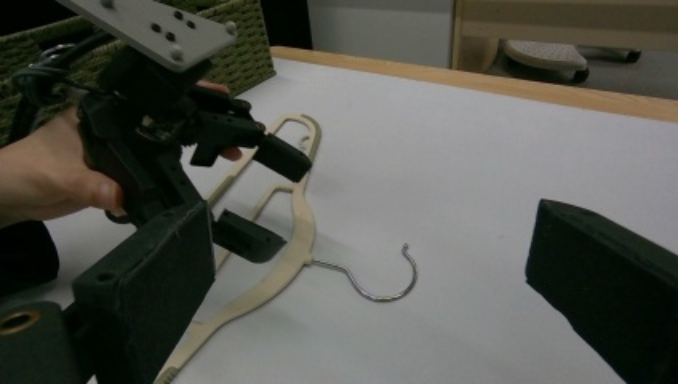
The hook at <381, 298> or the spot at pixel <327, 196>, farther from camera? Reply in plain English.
Farther: the spot at pixel <327, 196>

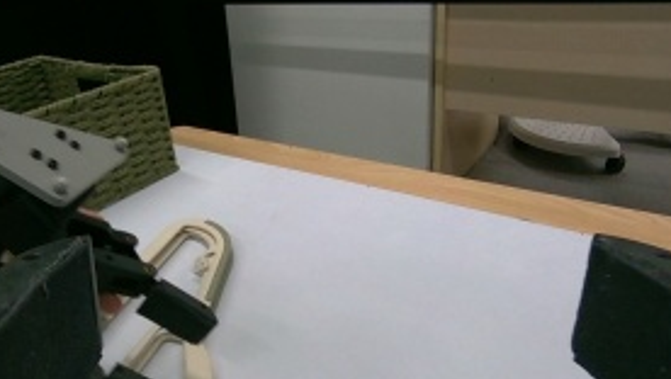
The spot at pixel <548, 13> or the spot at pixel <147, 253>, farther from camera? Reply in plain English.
Farther: the spot at pixel <548, 13>

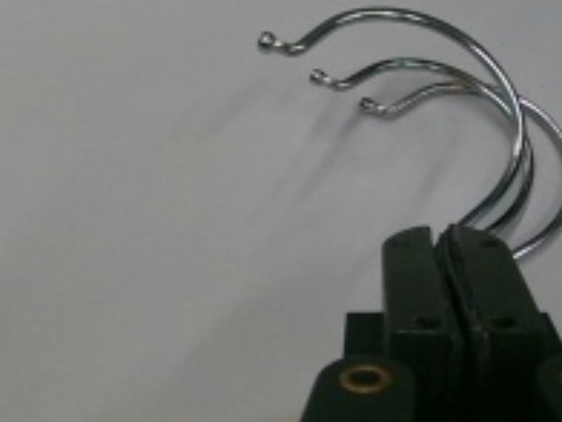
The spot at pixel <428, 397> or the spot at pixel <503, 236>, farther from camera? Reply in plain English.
Farther: the spot at pixel <503, 236>

